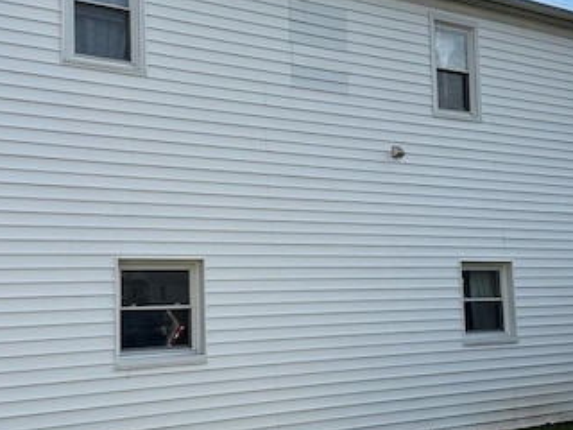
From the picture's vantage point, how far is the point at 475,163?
384 inches

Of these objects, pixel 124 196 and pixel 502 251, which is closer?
pixel 124 196

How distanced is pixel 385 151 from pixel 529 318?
305 cm

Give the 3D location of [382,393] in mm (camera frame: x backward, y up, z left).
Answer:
(-8583, -2033, -1090)

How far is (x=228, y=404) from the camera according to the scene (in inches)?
295

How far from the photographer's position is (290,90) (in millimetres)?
8377

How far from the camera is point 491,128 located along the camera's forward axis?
32.7 ft

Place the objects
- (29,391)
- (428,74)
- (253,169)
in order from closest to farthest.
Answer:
(29,391), (253,169), (428,74)

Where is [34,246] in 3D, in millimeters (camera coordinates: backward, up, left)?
(-6613, -279, 2234)

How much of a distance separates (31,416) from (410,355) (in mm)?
4405

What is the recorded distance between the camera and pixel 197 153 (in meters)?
7.63

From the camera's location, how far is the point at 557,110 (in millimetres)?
10697

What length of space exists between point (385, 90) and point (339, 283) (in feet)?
8.06

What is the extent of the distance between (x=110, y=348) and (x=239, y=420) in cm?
157

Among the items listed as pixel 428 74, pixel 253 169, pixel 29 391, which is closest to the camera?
pixel 29 391

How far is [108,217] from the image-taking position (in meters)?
7.03

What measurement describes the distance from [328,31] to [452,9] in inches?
79.8

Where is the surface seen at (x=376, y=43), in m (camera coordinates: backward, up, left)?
(-9.14, 2.07, -1.09)

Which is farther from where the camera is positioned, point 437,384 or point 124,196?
point 437,384

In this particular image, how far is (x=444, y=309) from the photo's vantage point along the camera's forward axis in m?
9.22

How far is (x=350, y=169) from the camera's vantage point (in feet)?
28.5

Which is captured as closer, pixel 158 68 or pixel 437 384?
pixel 158 68

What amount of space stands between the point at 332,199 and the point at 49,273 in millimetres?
3302
